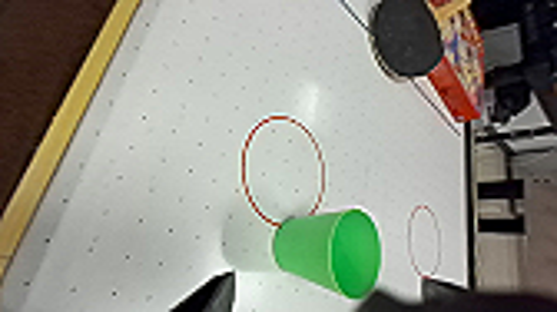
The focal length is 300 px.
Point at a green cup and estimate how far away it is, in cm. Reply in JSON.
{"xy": [326, 253], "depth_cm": 24.2}
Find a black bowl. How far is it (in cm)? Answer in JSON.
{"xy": [406, 38], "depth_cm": 50.4}
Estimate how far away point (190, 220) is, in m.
0.252
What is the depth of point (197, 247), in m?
0.253
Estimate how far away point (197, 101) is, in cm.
27.1
